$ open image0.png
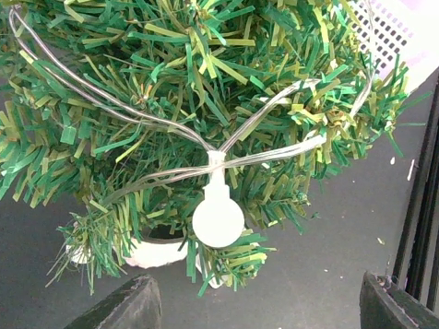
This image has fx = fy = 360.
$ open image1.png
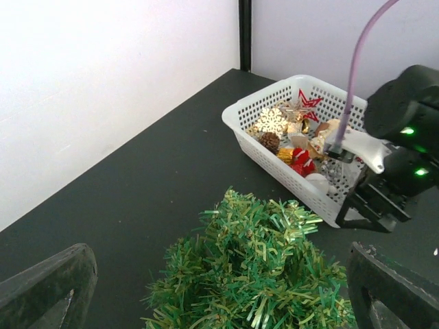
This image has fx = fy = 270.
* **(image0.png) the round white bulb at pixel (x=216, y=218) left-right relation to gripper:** left
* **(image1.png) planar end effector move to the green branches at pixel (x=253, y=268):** right: 18 mm, down: 50 mm
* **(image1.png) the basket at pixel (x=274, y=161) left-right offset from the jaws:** right: 88 mm
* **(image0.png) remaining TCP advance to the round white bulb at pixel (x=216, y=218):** 19 mm
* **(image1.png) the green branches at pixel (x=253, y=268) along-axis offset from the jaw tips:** 44 mm
